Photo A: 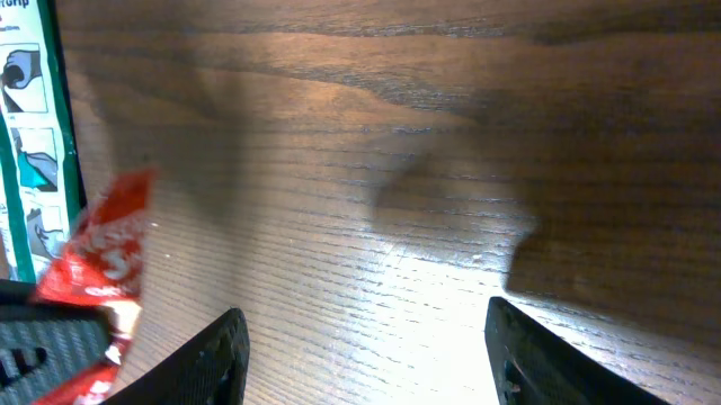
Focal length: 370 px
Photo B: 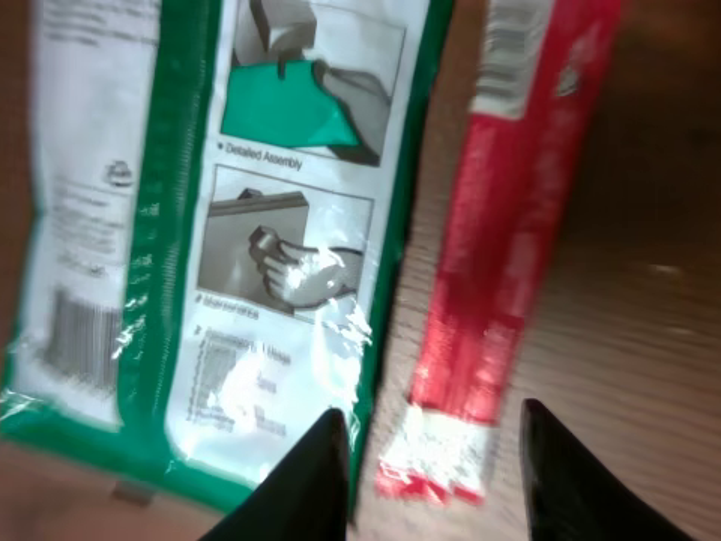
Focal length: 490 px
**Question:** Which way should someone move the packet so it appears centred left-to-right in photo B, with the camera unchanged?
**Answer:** left

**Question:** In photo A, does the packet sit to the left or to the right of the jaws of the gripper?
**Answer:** left

